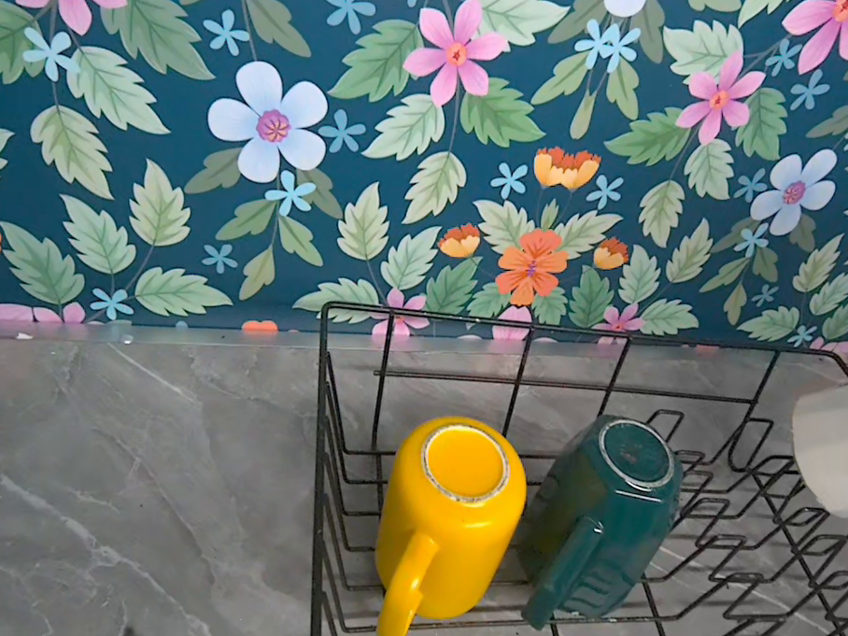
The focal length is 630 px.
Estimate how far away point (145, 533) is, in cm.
41.9
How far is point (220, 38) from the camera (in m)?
0.438
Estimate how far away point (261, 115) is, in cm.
47.7
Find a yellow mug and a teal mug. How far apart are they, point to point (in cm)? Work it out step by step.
Yellow mug: pixel (459, 489), depth ~ 34.9 cm
Teal mug: pixel (601, 509), depth ~ 36.3 cm
Difference across the image ~ 8.4 cm
Depth difference = 36.3 - 34.9 = 1.4 cm
Total distance = sqrt(difference across the image**2 + depth difference**2) = sqrt(8.4**2 + 1.4**2) = 8.5 cm
